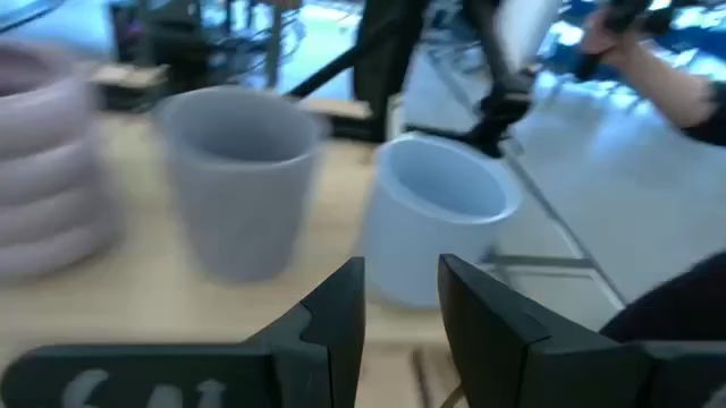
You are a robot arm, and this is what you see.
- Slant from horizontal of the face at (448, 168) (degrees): 73°
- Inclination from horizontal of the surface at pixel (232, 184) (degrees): 89°
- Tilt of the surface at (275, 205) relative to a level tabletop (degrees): 86°
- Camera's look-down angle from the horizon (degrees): 38°
